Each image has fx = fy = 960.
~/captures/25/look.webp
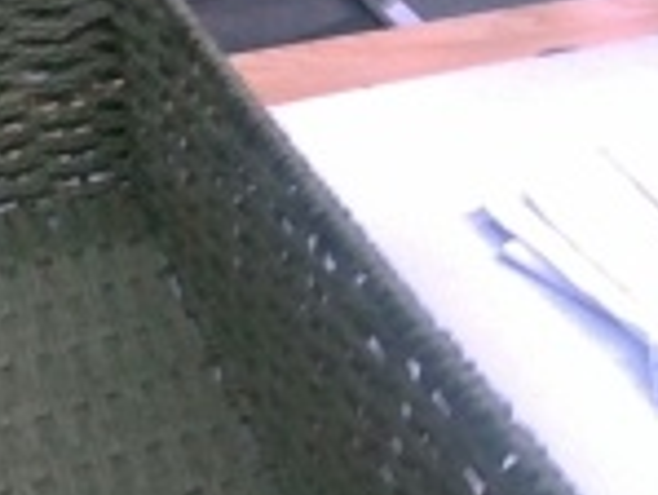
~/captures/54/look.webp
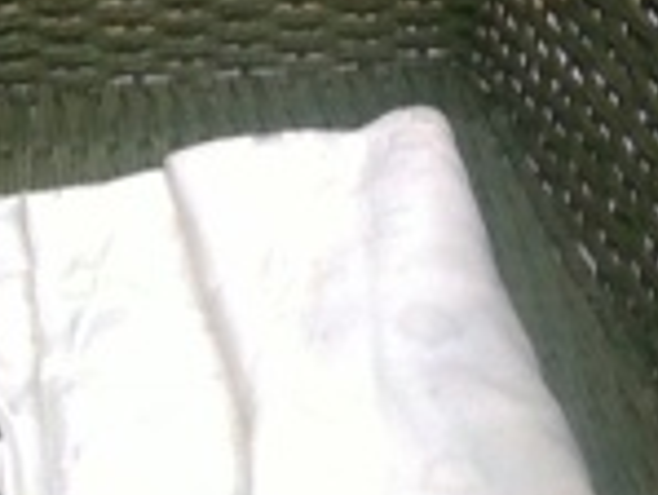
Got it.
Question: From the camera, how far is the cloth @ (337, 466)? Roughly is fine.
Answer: Roughly 0.25 m.

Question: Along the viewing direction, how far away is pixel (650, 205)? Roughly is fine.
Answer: Roughly 0.30 m.

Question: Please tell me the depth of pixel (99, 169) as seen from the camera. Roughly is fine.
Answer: Roughly 0.36 m.

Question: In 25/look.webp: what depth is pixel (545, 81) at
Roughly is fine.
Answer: Roughly 0.52 m.

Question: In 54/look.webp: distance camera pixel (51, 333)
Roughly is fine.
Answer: Roughly 0.28 m.

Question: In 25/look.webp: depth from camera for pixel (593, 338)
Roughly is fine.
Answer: Roughly 0.36 m.

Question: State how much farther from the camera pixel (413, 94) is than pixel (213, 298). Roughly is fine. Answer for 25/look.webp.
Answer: Roughly 0.18 m.

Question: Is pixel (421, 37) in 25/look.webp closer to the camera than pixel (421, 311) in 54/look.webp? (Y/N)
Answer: N.

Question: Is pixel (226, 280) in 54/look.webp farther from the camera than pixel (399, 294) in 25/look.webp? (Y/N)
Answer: Y.

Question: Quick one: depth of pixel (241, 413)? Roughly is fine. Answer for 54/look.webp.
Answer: Roughly 0.26 m.

